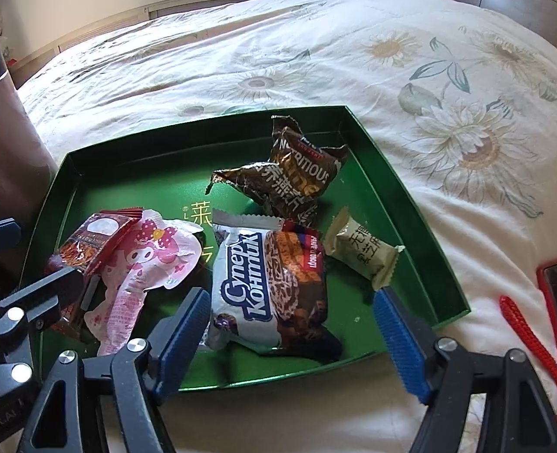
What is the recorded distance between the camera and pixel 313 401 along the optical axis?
0.398ft

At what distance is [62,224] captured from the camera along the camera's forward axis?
0.19 meters

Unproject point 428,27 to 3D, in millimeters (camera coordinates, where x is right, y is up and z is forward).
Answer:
(227, 307, 277)

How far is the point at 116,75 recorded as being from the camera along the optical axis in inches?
16.30

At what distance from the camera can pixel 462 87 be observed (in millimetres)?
224

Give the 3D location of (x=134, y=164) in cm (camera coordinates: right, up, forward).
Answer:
(-14.7, 6.2, 23.9)

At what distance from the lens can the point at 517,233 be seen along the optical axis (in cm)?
16.3

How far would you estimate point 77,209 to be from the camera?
8.08 inches

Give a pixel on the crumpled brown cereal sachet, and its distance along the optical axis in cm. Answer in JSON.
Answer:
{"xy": [296, 176], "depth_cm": 17.2}

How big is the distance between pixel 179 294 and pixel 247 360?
6.1cm

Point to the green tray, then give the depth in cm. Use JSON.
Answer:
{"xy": [422, 250], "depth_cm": 16.7}

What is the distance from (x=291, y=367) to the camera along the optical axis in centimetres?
13.7

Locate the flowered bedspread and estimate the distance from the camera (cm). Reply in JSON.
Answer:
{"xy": [344, 59], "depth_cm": 32.4}

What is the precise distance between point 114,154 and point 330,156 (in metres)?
0.21

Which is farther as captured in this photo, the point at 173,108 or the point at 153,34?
the point at 153,34

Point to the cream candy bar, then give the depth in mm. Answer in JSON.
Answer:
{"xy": [361, 250], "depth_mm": 158}

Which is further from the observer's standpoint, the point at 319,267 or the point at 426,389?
the point at 319,267

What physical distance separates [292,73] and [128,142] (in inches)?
9.90

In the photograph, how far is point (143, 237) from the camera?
0.18 meters

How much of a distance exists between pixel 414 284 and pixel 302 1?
901 mm

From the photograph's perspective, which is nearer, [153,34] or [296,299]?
[296,299]
